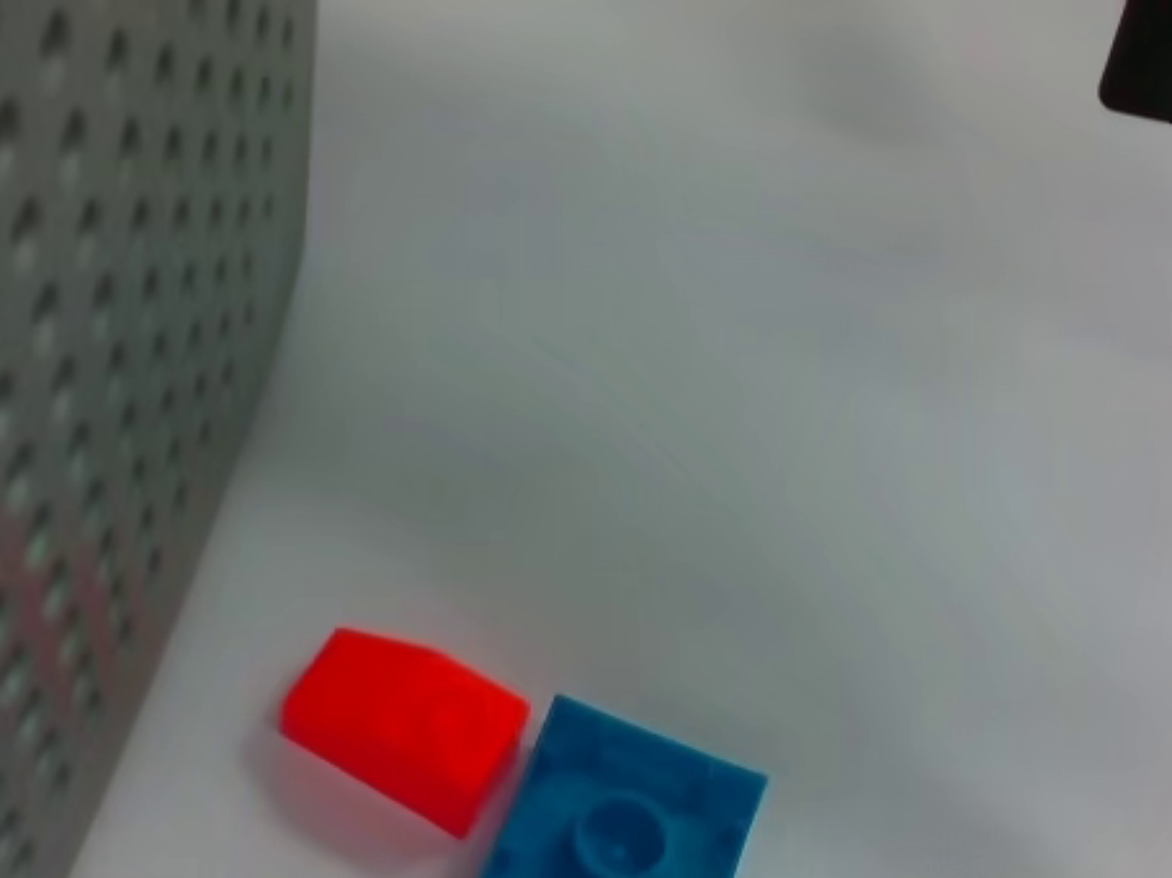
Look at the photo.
Width across the red block at column 390, row 709, please.
A: 5.3cm
B: 2.1cm
C: 3.4cm

B

Tell me the distance from the camera to the blue square brick.
A: 80.4cm
B: 41.6cm
C: 155.3cm
D: 21.6cm

D

The blue square brick at column 624, row 835 is how far from the red block at column 390, row 709?
A: 5.3cm
B: 3.7cm

B

